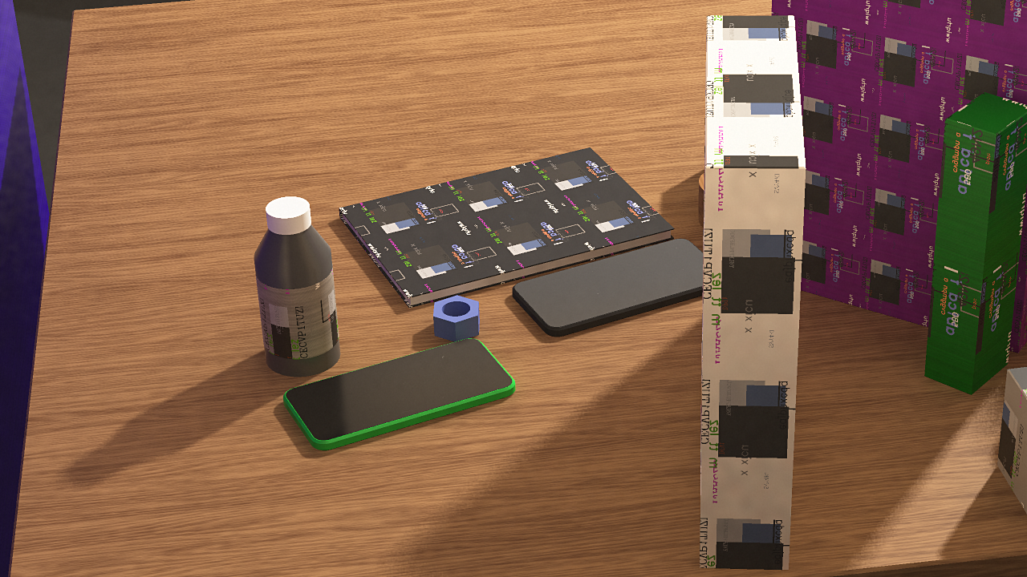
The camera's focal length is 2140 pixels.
- shallower of the bottle @ (296, 292) and the spot at pixel (302, 33): bottle @ (296, 292)
- lens-to-box @ (977, 242) distance (m): 1.39
- camera range to the phone @ (613, 288) (m): 1.57
- range the spot at pixel (940, 143) to the box @ (977, 242) (m): 0.09
- depth of the spot at pixel (770, 299) (m): 1.20
- Euclidean the nut @ (456, 318)–the bottle @ (296, 292) (m): 0.13
- the spot at pixel (151, 492) distance to camera (m): 1.39
- the nut @ (456, 318) range from camera (m): 1.52
